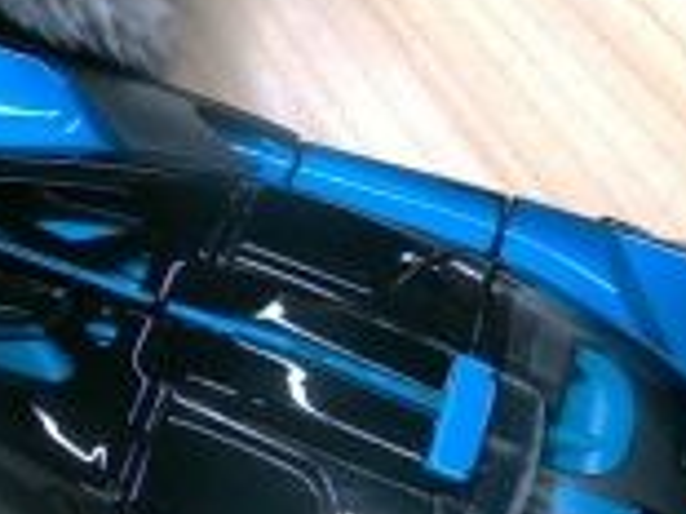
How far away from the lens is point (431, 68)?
14.9 cm

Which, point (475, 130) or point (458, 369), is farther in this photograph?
point (475, 130)

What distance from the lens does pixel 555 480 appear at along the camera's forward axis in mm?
98

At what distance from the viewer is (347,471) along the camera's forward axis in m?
0.087

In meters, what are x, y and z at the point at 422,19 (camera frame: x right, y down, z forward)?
(0.012, -0.037, 0.153)

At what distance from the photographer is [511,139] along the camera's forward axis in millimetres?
144

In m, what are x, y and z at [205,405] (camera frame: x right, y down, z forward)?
(-0.013, 0.013, 0.088)

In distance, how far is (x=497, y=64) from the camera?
150 mm

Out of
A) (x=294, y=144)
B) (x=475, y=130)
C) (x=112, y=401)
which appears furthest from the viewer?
(x=475, y=130)

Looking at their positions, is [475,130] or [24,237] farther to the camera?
[475,130]

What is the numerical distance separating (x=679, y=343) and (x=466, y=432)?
0.101 ft

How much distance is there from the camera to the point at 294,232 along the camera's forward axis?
0.320ft

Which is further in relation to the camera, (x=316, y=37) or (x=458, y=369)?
(x=316, y=37)

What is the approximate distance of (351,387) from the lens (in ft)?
0.291

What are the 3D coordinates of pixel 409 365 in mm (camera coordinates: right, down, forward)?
(6, 10, 90)

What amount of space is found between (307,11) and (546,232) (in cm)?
6.1

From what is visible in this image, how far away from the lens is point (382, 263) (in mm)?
97

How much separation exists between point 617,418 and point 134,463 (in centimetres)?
4.8

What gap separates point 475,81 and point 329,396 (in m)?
0.074

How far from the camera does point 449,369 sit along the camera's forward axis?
9.1 cm

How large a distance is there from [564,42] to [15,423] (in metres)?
0.103

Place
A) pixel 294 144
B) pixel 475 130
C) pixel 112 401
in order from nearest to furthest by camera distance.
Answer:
pixel 112 401, pixel 294 144, pixel 475 130
